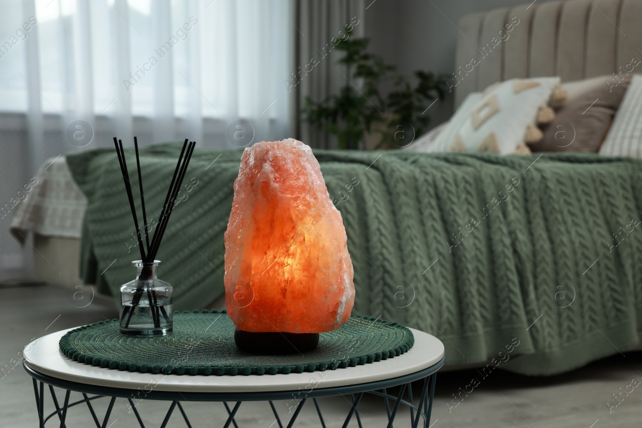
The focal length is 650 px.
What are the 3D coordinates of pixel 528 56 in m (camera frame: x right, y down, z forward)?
(1.07, -0.81, 3.35)

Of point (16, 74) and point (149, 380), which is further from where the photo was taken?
point (16, 74)

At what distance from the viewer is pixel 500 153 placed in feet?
8.05

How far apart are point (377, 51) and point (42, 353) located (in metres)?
4.12

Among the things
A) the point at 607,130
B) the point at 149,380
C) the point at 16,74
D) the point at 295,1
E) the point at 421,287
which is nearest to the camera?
the point at 149,380

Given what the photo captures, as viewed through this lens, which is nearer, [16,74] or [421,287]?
[421,287]

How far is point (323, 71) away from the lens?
434 cm

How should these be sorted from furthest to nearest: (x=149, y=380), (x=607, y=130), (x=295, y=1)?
(x=295, y=1) > (x=607, y=130) > (x=149, y=380)

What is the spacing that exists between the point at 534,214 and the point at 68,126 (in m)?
2.65

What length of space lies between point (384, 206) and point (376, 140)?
2340mm

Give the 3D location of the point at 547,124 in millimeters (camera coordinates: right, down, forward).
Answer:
(894, -352, 2582)

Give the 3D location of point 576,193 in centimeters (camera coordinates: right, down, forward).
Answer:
(74, -6, 189)

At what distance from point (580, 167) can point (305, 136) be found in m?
2.54

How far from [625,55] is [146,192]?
2156 mm

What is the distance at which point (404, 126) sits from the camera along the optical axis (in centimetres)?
401

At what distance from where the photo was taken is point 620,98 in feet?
8.41

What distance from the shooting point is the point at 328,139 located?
4.43m

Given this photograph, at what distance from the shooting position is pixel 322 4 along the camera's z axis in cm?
425

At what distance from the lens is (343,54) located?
174 inches

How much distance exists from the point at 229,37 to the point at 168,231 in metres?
2.31

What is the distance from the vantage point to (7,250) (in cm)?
344

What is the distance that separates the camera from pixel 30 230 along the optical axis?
9.41 ft

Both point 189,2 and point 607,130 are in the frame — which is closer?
point 607,130
